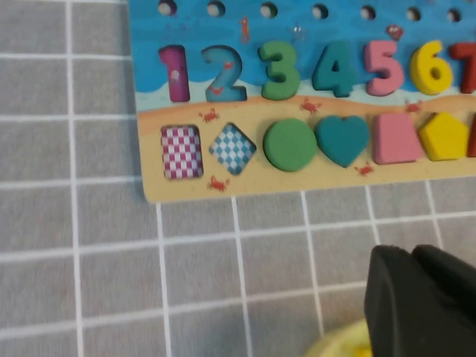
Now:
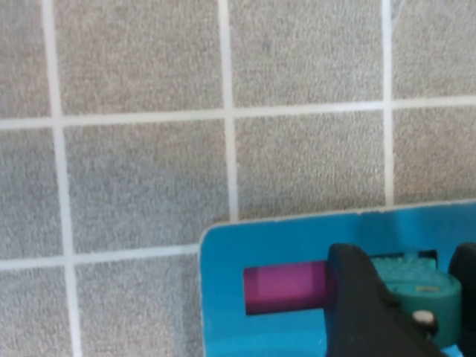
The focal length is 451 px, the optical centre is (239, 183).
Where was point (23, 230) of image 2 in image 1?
out of view
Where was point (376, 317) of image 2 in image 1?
on the gripper
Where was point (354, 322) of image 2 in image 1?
on the gripper
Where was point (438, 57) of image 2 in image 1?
out of view
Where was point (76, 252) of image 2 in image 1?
out of view
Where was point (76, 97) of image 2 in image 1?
out of view
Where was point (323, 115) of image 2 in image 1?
out of view
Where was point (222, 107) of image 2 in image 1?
out of view
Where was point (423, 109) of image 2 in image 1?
out of view
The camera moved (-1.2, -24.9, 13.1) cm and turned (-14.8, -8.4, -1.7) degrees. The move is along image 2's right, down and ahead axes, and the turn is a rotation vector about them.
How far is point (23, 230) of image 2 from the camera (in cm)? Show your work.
Match in image 1: out of view, so can't triangulate
Depth by eye ≈ 12.5 cm
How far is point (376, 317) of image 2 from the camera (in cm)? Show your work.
Match in image 1: it moves with the camera, so can't triangulate
Depth by eye ≈ 7.6 cm
